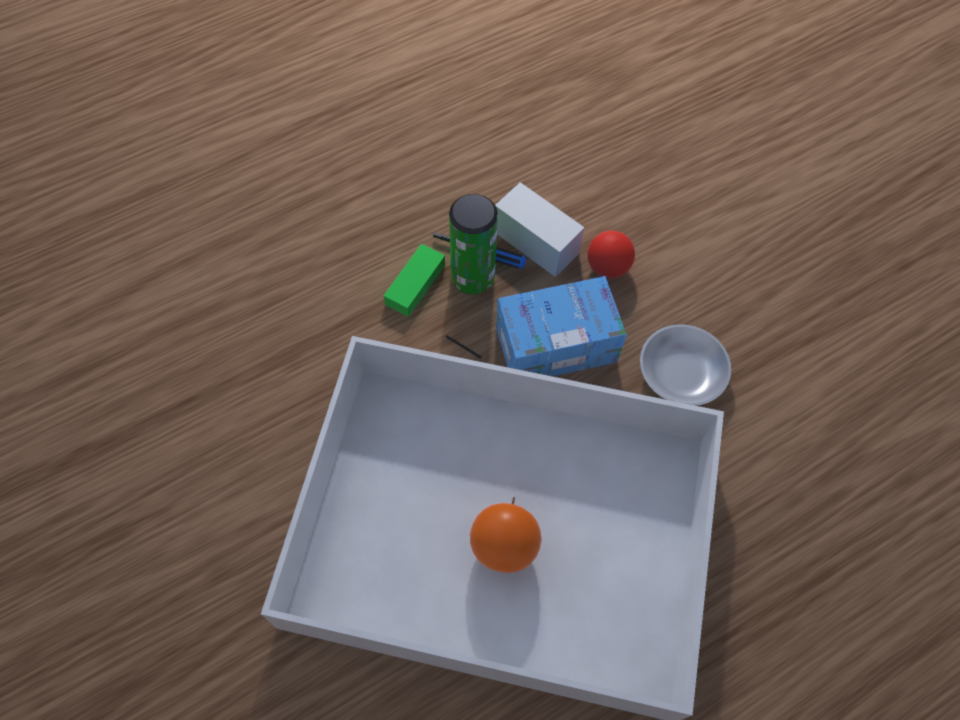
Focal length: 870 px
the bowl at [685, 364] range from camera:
1.010 m
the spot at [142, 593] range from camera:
0.889 m
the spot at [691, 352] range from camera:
1.017 m
